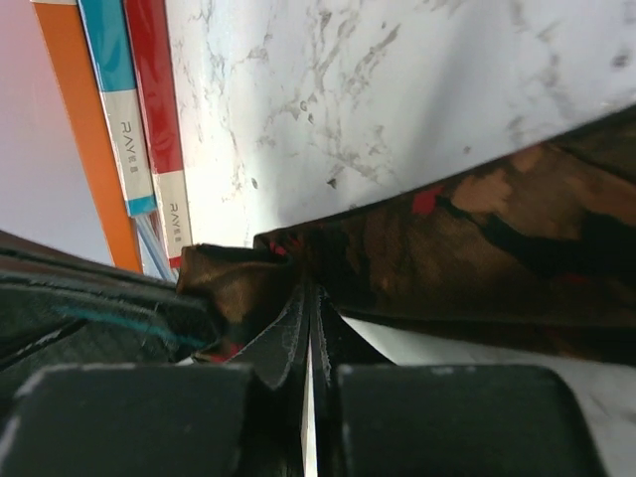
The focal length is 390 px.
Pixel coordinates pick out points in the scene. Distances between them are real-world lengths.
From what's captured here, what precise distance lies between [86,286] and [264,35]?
104 millimetres

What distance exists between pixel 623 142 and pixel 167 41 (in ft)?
0.778

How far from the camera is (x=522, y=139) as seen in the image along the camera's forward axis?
76mm

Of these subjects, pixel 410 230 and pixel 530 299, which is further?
pixel 410 230

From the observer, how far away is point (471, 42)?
79 millimetres

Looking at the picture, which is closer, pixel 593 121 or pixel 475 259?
pixel 593 121

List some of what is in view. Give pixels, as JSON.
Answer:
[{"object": "tie", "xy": [477, 238]}]

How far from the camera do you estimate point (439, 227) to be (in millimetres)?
93

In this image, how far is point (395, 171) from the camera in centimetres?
10.7

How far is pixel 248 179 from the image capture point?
0.627 ft

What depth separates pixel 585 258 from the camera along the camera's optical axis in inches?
2.62

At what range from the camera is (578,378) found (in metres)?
0.081

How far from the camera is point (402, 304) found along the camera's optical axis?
10.9 centimetres

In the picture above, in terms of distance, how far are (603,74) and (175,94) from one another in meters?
0.238

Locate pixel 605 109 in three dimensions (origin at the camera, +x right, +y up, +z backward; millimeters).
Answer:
(48, 21, -63)

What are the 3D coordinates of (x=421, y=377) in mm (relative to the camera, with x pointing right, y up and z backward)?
(9, -12, -33)

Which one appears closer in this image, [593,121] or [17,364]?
[593,121]

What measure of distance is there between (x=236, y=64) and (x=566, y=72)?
0.135 metres
